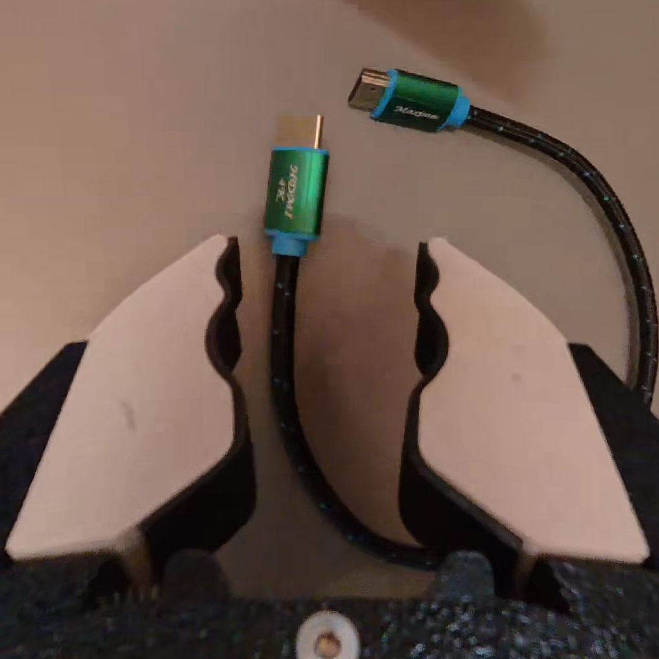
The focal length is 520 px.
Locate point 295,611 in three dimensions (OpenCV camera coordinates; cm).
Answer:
(-0.3, 2.7, 5.4)

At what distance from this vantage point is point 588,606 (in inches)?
2.30

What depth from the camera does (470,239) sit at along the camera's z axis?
0.650ft

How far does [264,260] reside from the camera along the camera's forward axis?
0.170m

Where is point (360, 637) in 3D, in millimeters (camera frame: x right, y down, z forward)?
(3, 29, 53)

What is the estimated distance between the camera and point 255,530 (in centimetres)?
17.2

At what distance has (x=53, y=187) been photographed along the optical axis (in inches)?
5.84

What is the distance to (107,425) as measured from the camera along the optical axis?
7.7 cm

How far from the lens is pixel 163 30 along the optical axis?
157mm

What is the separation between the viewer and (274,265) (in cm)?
17.1

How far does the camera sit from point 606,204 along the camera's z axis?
0.206 metres
